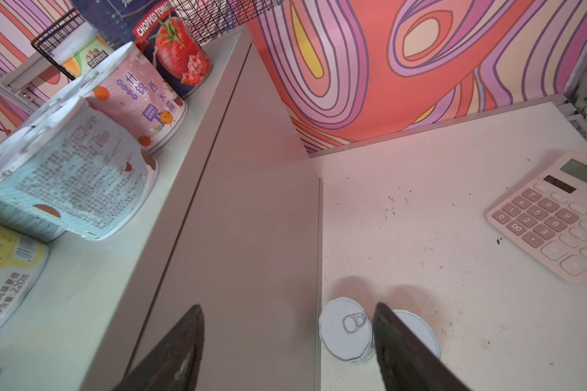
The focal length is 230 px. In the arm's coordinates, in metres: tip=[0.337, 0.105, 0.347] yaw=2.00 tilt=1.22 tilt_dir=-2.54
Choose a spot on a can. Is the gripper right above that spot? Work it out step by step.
Can: at (344, 322)
Going straight down, the gripper lands at: (380, 373)
Gap right in the image ≈ -0.029 m
Gap up in the image ≈ 0.053 m
Image right, in the arm's axes = (cos(yaw), sin(yaw)) = (cos(2.00), sin(2.00)) = (-0.416, 0.909)
Image up, in the arm's axes = (-sin(yaw), cos(yaw)) = (-0.909, -0.416)
Move = gap right × image right + gap up × image up = -0.029 × (-0.416, 0.909) + 0.053 × (-0.909, -0.416) = (-0.036, -0.048) m
Goal = tip + move = (0.337, 0.105) + (-0.036, -0.048) = (0.301, 0.057) m
Length of the move = √((-0.036)² + (-0.048)²) = 0.060 m
Lined up (within 0.02 m)? 0.060 ≥ 0.02, so no
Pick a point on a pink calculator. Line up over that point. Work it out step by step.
Pink calculator: at (532, 214)
Going straight down, the gripper lands at: (380, 373)
Gap right in the image ≈ 0.263 m
Gap up in the image ≈ 0.163 m
Image right, in the arm's axes = (cos(yaw), sin(yaw)) = (cos(2.00), sin(2.00)) = (-0.416, 0.909)
Image up, in the arm's axes = (-sin(yaw), cos(yaw)) = (-0.909, -0.416)
Move = gap right × image right + gap up × image up = 0.263 × (-0.416, 0.909) + 0.163 × (-0.909, -0.416) = (-0.258, 0.171) m
Goal = tip + move = (0.337, 0.105) + (-0.258, 0.171) = (0.079, 0.276) m
Length of the move = √((-0.258)² + 0.171²) = 0.310 m
Lined up before the move (within 0.02 m)? 0.310 ≥ 0.02, so no
